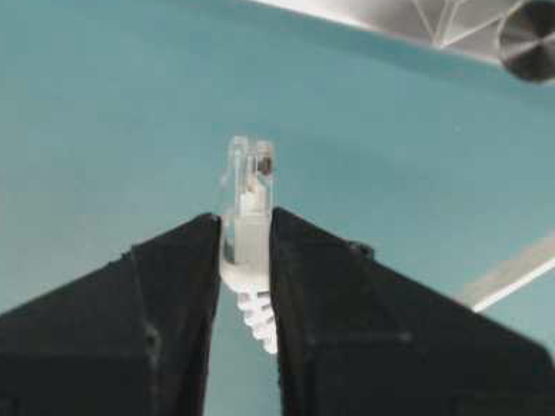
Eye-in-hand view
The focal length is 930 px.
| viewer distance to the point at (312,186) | 23cm |
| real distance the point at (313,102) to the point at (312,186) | 2cm |
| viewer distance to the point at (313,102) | 23cm |
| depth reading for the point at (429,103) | 22cm |
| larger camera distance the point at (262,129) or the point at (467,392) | The point at (262,129) |
